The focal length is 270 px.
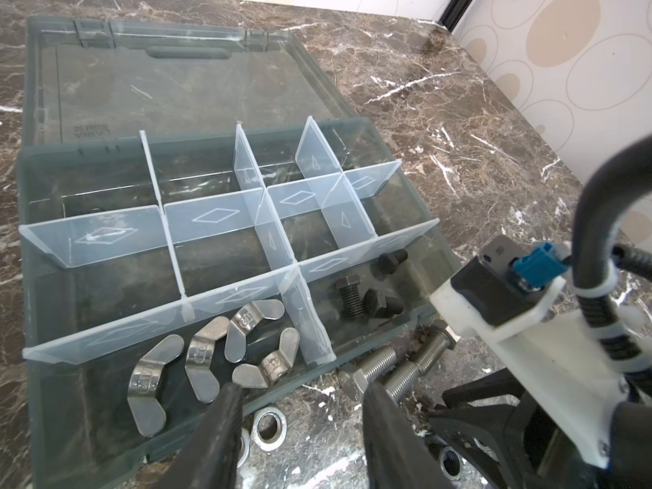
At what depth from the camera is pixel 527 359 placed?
142mm

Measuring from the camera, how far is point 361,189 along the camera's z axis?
29.1 centimetres

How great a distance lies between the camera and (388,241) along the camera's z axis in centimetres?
24.2

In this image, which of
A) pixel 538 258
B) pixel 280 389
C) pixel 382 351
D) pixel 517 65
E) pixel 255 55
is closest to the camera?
pixel 538 258

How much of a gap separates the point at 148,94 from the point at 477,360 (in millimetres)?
418

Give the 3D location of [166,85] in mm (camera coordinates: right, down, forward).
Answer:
(-178, -164, 290)

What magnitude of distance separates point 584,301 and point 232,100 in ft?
1.113

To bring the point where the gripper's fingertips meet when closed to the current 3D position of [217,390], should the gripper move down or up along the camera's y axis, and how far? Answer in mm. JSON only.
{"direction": "down", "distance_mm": 39}

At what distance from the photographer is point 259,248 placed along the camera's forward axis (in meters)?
0.244

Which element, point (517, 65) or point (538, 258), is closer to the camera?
point (538, 258)

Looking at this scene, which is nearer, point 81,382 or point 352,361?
point 81,382

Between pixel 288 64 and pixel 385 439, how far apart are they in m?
0.422

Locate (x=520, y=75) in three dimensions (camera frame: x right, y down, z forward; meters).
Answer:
(0.398, -0.326, 0.606)

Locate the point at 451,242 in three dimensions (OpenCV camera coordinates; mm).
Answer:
(145, -2, 336)

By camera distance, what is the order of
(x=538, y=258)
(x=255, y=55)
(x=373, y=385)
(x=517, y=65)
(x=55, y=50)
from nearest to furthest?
(x=373, y=385) < (x=538, y=258) < (x=55, y=50) < (x=255, y=55) < (x=517, y=65)

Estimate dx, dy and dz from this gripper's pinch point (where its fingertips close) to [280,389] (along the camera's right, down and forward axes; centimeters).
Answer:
(-1.7, 2.7, 6.1)

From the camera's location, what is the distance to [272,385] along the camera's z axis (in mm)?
189

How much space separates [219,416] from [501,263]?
0.460 ft

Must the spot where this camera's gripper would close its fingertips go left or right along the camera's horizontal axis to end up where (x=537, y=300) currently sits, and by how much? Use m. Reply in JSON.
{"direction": "right", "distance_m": 0.105}

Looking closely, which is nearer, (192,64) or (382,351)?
(382,351)

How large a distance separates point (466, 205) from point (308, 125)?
23.7 cm

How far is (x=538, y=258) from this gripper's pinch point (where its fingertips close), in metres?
0.119

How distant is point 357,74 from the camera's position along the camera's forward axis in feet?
1.407

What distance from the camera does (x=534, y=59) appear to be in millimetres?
582

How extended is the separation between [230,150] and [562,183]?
53.2 centimetres

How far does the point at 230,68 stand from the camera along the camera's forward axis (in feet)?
1.108

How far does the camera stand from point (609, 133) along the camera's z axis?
524mm
